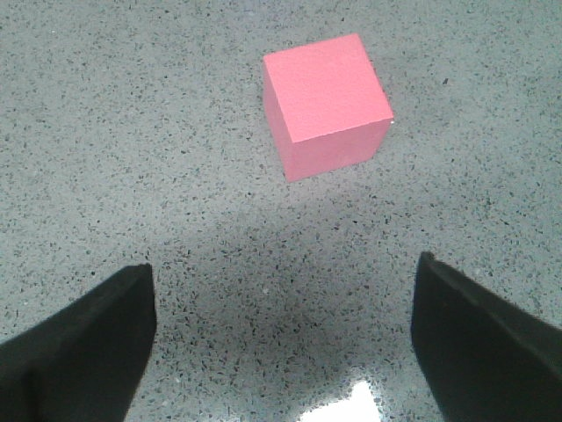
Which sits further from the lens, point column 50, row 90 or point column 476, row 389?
Point column 50, row 90.
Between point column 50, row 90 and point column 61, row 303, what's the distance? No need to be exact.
15 centimeters.
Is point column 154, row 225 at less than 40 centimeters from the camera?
Yes.
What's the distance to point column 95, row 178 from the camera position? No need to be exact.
28 centimeters.
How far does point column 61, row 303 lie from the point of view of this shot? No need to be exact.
25 centimeters.
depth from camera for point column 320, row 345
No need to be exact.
25 centimeters.
